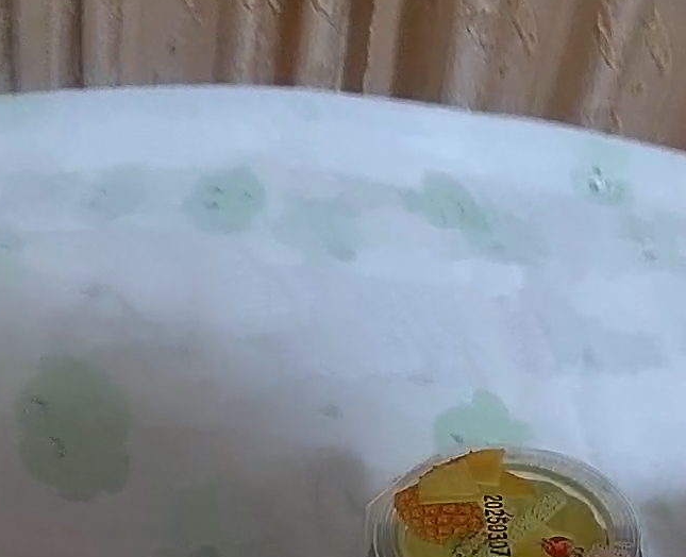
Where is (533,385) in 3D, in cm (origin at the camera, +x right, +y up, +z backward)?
(7.7, -4.3, -25.6)

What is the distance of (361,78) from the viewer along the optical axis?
2.807 feet

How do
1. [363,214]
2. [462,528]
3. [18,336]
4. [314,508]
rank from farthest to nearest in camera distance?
[363,214] → [18,336] → [314,508] → [462,528]

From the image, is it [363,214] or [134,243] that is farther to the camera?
[363,214]

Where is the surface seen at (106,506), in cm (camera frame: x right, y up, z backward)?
(-8.1, -7.0, -19.6)

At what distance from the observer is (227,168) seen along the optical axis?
1.239 ft

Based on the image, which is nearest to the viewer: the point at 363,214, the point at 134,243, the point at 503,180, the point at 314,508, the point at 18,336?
the point at 314,508

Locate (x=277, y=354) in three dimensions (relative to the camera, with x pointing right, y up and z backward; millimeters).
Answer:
(-27, -29, -259)

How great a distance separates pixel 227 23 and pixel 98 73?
174mm

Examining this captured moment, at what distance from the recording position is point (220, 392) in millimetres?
241

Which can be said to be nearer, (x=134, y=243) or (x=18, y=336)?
(x=18, y=336)

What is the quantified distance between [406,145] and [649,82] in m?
0.67

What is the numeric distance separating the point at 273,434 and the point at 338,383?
3.6 centimetres

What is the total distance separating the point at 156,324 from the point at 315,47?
596 mm

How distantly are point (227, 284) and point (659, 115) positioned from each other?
2.767 ft

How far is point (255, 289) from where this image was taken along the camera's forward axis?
29.2cm

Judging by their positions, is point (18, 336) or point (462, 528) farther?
point (18, 336)

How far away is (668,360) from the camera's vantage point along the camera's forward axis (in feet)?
0.90

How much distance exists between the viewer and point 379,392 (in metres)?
0.25

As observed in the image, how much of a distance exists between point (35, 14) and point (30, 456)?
716 mm

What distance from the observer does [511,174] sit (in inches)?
15.90

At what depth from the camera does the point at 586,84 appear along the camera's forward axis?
0.82 metres

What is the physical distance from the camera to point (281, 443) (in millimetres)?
223
